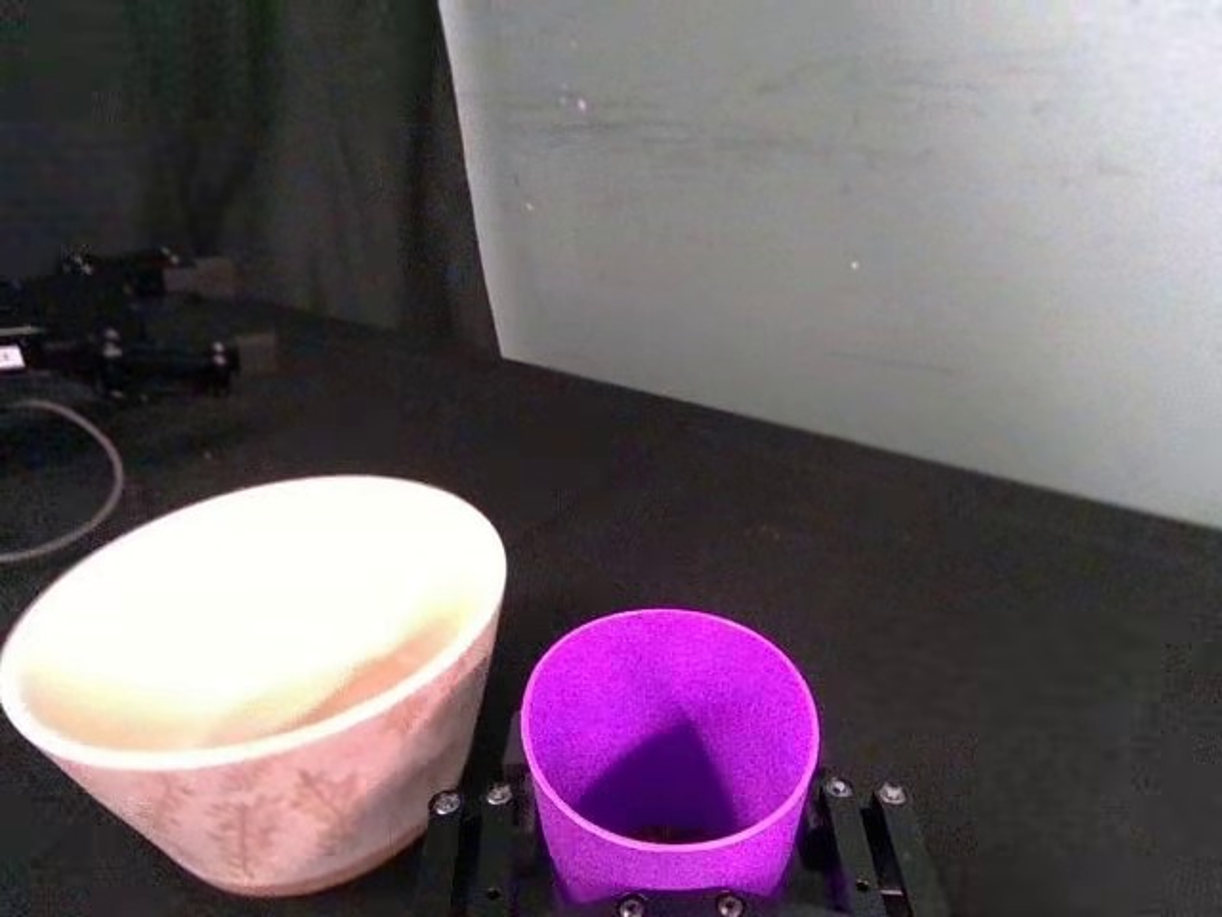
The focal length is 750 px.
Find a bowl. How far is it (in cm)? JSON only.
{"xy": [256, 677], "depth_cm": 27.1}
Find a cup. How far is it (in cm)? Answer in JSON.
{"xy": [673, 725], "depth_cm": 16.5}
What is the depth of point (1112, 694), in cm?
27.8
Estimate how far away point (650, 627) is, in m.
0.158
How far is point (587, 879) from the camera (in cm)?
12.8
